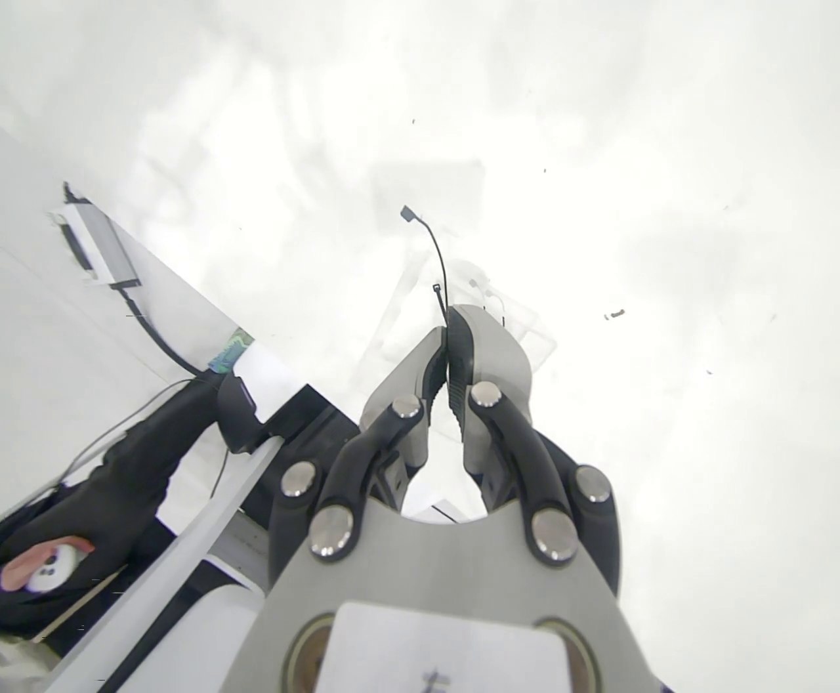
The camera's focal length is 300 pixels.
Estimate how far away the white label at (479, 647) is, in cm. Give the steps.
Physical size ≈ 3.5 cm
Endpoints: (327, 647), (564, 647)
Size in pixels = 564 − 327 = 237 px
Distance from the camera = focal length × physical size ÷ size in pixels = 300 × 3.5 ÷ 237 = 4.4 cm
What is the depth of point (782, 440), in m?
0.21
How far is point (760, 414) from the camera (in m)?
0.20
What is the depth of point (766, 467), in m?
0.22
